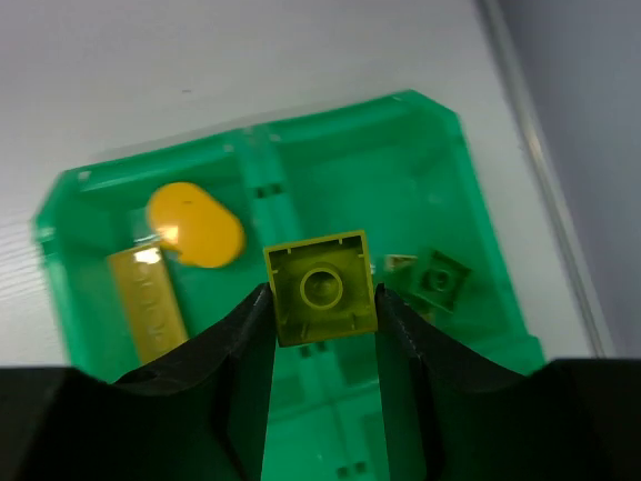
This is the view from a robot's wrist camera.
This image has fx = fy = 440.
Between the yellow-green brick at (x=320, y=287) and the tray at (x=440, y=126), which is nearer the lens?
Closer: the yellow-green brick
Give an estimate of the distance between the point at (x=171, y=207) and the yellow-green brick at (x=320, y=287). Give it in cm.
16.3 cm or so.
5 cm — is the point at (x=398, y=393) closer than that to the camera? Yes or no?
no
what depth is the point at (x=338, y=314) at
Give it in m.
Close to 0.145 m.
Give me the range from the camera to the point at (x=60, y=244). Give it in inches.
Looks like 9.0 in.
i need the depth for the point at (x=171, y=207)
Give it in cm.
27.3 cm from the camera.
